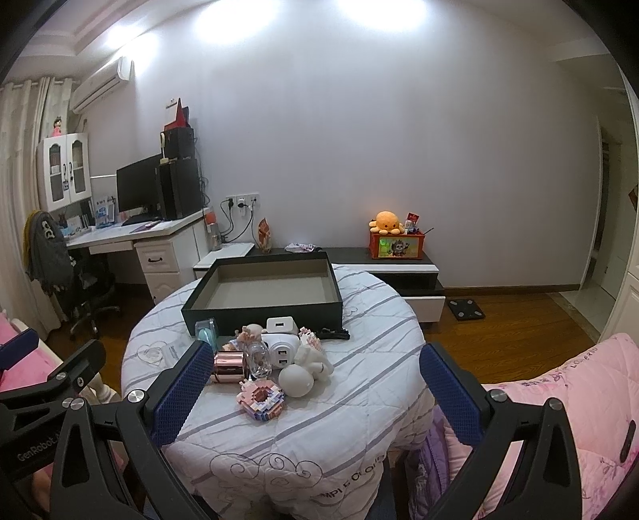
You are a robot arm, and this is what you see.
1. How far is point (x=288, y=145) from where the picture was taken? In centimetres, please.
around 143.2 cm
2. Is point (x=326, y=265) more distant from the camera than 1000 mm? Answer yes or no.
no
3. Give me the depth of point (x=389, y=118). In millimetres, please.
around 1308 mm
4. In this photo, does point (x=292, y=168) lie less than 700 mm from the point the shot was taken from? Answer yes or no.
no
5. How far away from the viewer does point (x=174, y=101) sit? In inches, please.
around 42.8 in
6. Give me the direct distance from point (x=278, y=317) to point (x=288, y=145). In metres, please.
around 1.376 m
